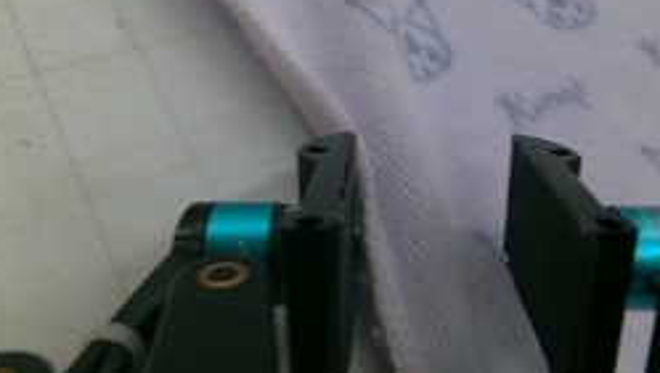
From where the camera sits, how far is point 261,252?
0.077 meters

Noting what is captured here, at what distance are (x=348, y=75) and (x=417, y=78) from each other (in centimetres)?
1.7

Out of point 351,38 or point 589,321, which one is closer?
point 589,321

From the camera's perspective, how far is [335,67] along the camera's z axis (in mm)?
116

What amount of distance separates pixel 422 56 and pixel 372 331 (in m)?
0.066

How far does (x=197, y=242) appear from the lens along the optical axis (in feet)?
0.255

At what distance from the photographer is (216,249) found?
0.077m

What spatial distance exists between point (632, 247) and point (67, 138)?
98mm

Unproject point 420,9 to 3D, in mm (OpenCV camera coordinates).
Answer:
(23, -44, 140)

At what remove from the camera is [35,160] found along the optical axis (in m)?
0.108

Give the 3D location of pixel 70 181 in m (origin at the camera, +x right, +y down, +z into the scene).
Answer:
(-0.046, -0.001, 0.108)

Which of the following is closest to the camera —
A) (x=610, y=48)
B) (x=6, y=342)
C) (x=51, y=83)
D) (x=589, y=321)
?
(x=589, y=321)

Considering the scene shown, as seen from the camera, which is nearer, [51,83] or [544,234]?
[544,234]

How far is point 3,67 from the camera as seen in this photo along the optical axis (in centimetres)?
11.7

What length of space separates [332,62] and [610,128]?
0.228 ft

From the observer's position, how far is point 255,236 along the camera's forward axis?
0.078 metres

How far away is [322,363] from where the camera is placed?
75mm

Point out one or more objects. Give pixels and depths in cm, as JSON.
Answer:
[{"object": "hem", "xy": [372, 220], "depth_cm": 9.8}]
